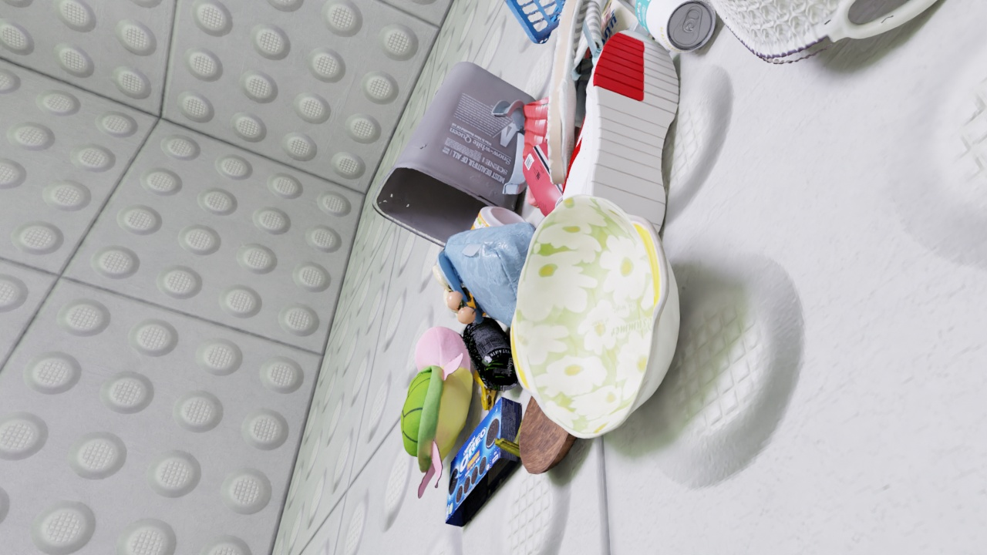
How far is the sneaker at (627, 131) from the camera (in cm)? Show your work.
Edges: (651, 39), (615, 204)
True size across the line of sight: about 16.3 cm
Apparent size = sqrt((651 - 615)^2 + (204 - 39)^2) = 169 px
Focal length: about 710 px
Distance = focal length * true size / apparent size = 710 * 16.3 / 169 = 68.5 cm
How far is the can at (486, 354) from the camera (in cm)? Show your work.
Edges: (477, 321), (505, 390)
True size across the line of sight: about 8.9 cm
Apparent size = sqrt((505 - 477)^2 + (390 - 321)^2) = 74 px
Distance = focal length * true size / apparent size = 710 * 8.9 / 74 = 85.4 cm
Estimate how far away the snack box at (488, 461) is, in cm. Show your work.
Edges: (521, 412), (446, 509)
True size across the line of sight: about 13.9 cm
Apparent size = sqrt((521 - 446)^2 + (509 - 412)^2) = 123 px
Distance = focal length * true size / apparent size = 710 * 13.9 / 123 = 80.2 cm
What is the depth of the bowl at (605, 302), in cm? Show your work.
Edges: (594, 196), (594, 437)
True size across the line of sight: about 19.2 cm
Apparent size = 437 - 196 = 241 px
Distance = focal length * true size / apparent size = 710 * 19.2 / 241 = 56.6 cm
